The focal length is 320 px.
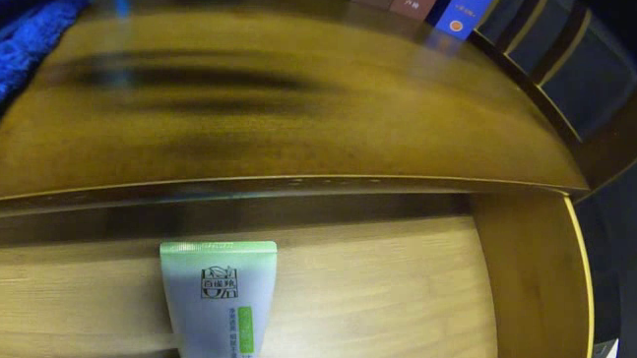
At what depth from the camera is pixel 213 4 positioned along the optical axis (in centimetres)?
15.6

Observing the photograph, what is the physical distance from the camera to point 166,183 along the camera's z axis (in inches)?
3.16

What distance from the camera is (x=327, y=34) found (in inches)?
6.32

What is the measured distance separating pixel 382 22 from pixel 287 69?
0.418 ft

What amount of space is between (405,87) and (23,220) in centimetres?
25.2

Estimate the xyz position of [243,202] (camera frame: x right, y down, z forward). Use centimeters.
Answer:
(-4.9, 1.7, 20.9)

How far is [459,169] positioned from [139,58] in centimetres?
13.7

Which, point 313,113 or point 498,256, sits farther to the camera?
point 498,256

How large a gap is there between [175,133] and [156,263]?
0.396ft

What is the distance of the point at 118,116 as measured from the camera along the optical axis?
0.088 meters

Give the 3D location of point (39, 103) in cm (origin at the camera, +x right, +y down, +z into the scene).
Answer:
(-9.4, -3.9, 8.1)

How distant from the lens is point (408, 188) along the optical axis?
115 mm

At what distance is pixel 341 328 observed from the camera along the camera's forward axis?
0.612 feet

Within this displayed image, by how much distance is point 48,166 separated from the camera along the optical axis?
0.230 ft

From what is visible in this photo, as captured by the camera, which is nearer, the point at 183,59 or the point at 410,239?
the point at 183,59

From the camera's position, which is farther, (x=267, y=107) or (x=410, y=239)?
(x=410, y=239)

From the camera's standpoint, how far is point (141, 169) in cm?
8.0

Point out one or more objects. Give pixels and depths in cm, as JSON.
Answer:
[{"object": "tube", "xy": [219, 339], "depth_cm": 10.0}, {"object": "open drawer", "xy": [20, 339], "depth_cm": 10.8}]
